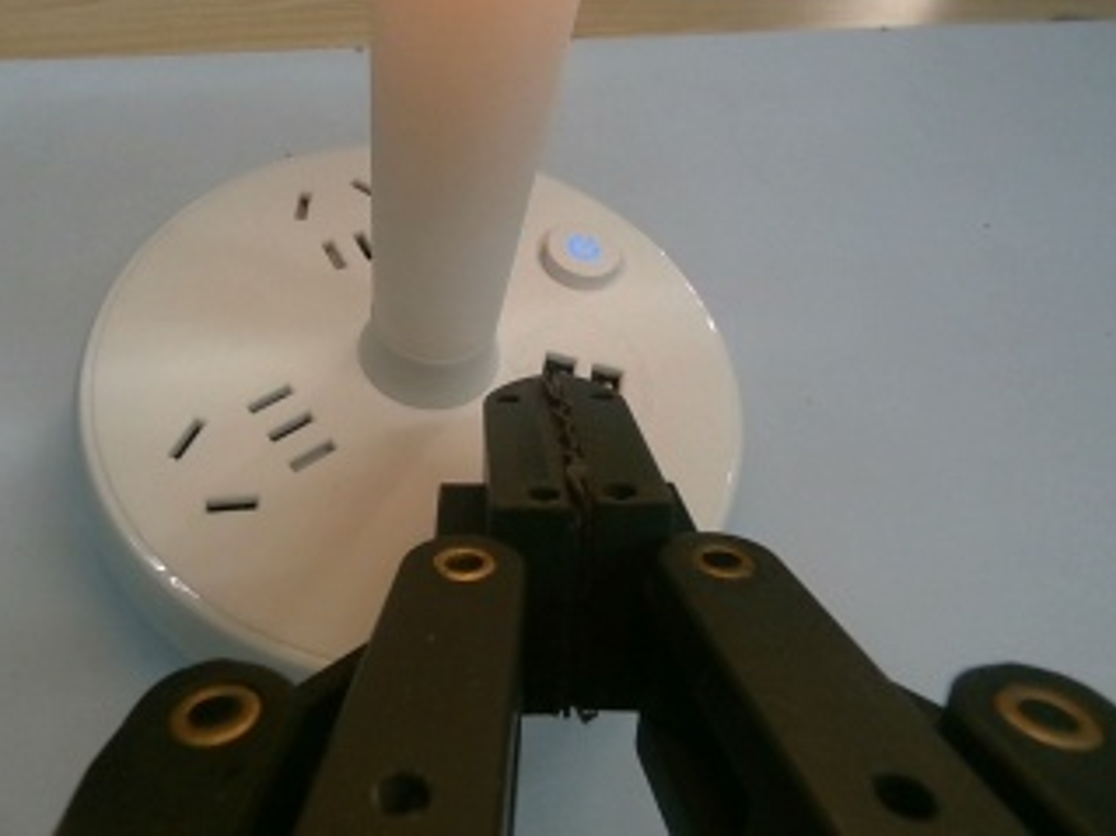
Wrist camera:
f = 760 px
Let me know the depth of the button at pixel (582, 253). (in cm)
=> 14.7 cm.
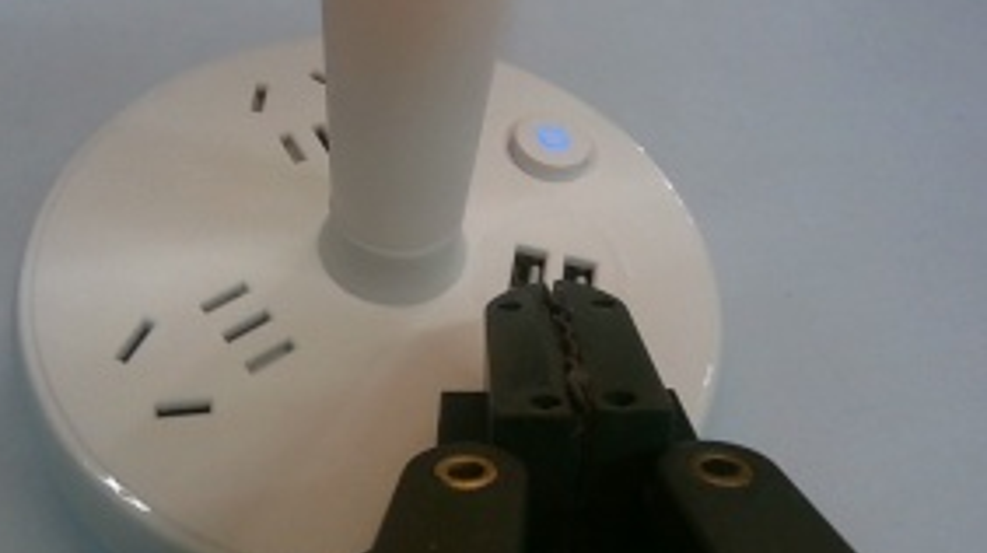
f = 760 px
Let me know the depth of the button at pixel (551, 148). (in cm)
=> 14.1 cm.
